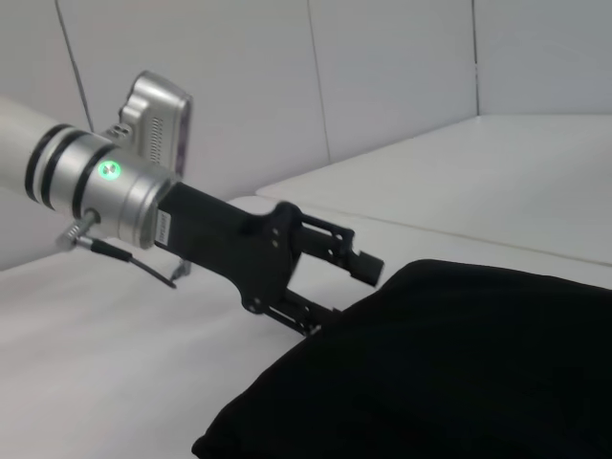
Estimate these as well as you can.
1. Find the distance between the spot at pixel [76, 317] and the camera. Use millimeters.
535 millimeters or so.
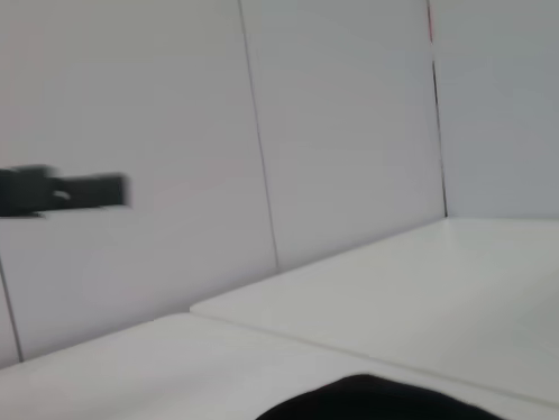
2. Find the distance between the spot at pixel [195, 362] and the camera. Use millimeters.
689 millimeters or so.
